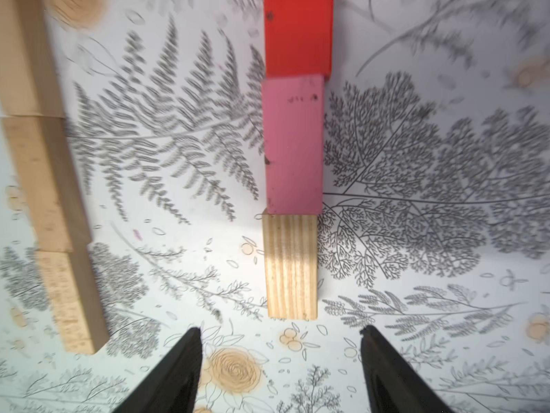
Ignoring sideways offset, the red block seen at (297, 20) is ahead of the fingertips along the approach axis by 2 in.
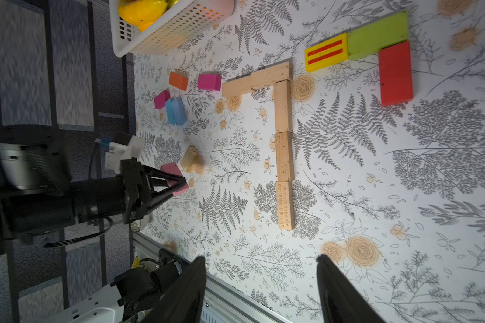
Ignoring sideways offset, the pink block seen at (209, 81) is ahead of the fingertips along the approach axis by 14 in.
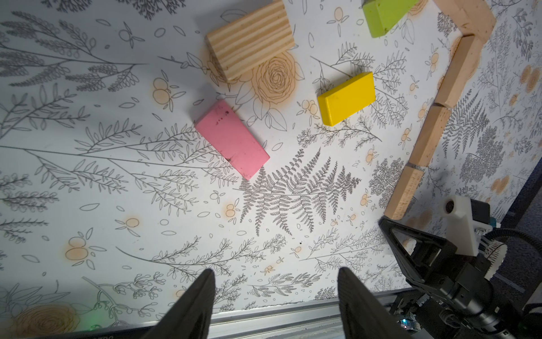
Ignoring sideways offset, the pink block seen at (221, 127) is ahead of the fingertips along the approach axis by 3 in.
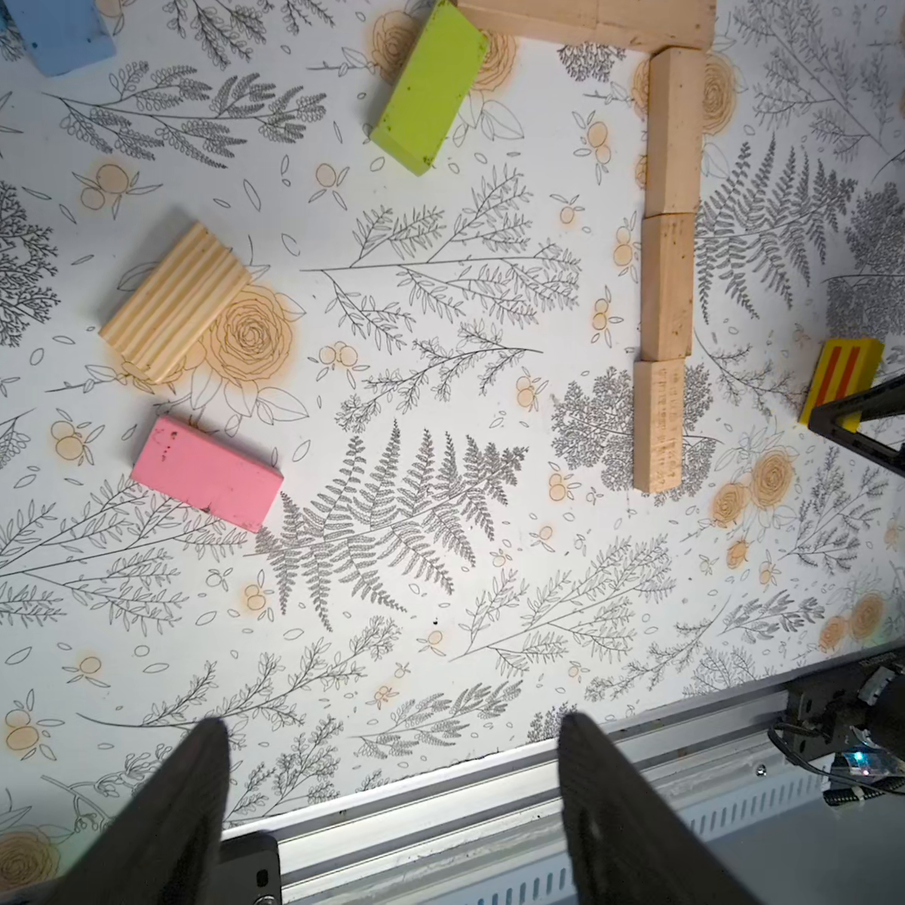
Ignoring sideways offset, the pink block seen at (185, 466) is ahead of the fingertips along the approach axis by 5 in.
